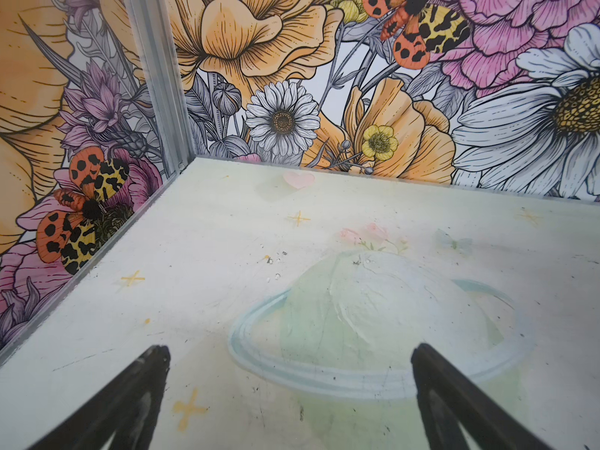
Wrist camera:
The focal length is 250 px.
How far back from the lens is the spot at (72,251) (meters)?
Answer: Around 0.292 m.
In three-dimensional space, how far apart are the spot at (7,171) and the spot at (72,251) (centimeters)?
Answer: Around 10.6 cm.
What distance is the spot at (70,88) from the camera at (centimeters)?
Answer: Around 26.2 cm.
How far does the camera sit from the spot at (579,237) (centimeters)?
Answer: Around 34.4 cm.
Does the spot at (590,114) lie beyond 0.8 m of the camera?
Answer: No.
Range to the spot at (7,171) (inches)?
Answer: Around 8.5 in.
